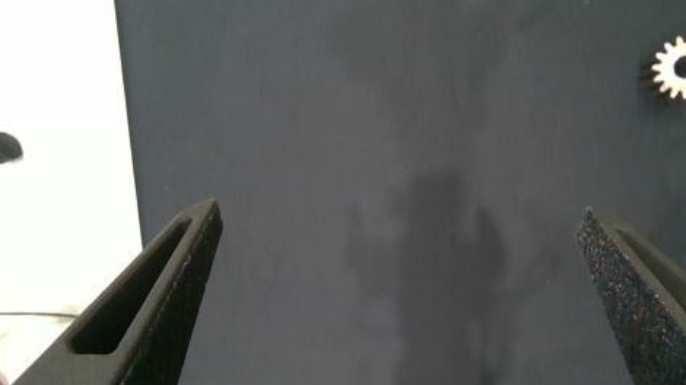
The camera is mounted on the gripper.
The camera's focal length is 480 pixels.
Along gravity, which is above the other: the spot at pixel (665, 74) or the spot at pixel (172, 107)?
the spot at pixel (665, 74)

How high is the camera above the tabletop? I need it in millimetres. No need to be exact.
approx. 397 mm

